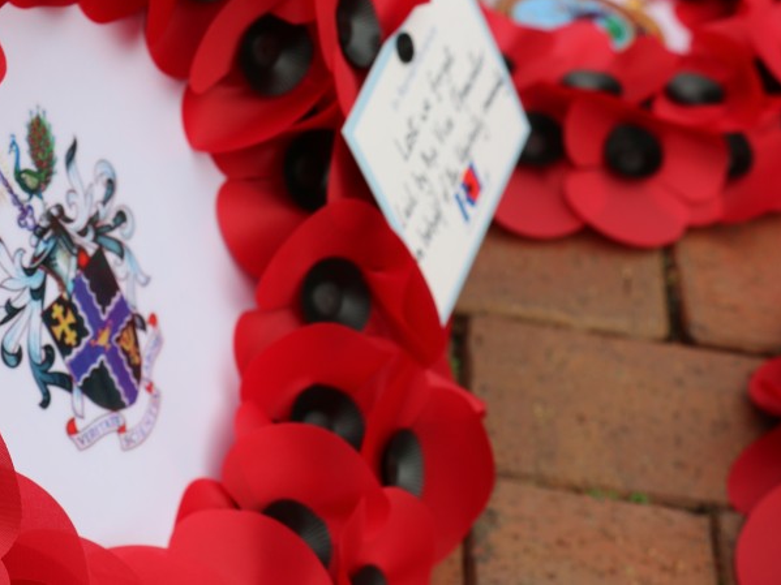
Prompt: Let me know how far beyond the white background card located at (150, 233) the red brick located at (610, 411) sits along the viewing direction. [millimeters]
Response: 203 mm behind.

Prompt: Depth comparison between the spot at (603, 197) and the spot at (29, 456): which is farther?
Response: The spot at (603, 197), by depth.

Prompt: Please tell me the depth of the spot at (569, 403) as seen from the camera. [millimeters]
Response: The camera is 1003 mm from the spot at (569, 403).

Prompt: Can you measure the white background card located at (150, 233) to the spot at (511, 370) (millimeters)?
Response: About 281 mm.

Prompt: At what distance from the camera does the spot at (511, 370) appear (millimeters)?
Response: 1018 mm, roughly.

